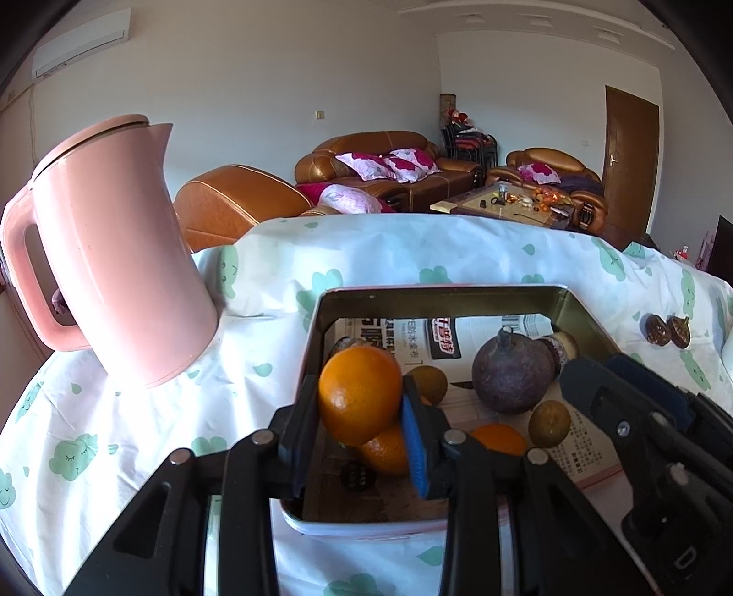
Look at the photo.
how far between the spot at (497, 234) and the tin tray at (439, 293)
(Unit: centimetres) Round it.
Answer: 10 centimetres
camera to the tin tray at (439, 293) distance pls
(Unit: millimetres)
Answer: 196 millimetres
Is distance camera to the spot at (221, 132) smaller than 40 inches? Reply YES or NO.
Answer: NO
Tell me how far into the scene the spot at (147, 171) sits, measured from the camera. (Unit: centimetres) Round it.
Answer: 15 centimetres
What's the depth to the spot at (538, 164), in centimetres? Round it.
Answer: 258 centimetres
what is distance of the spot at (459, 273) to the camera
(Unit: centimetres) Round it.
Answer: 23 centimetres
